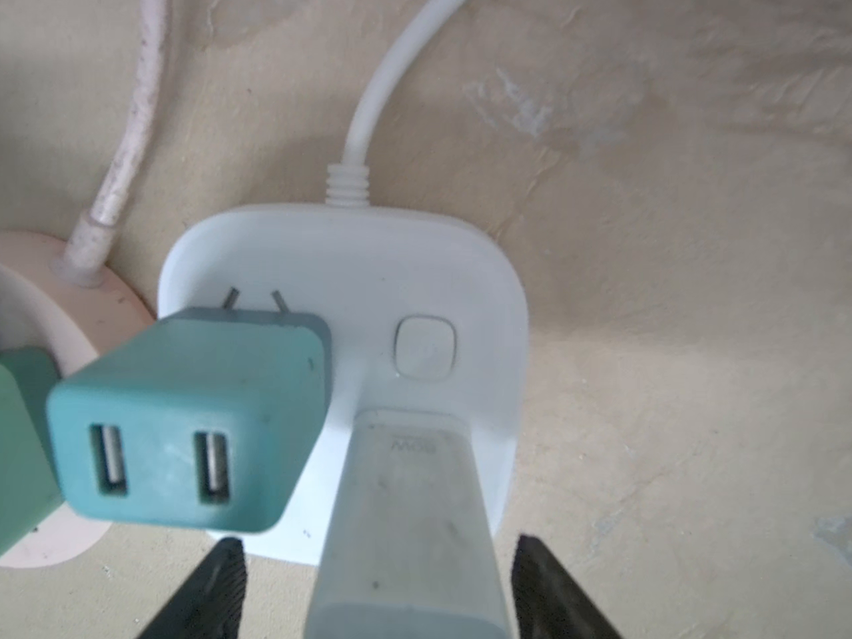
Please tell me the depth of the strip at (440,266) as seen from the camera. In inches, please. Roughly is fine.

~4 inches

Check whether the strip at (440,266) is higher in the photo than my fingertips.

Yes

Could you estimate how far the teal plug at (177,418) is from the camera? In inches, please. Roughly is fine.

~3 inches

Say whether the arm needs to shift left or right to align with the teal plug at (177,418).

Left

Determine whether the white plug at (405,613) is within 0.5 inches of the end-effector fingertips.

No

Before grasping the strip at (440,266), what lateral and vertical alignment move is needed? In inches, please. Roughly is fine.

Right: 1 inch, up: 2 inches

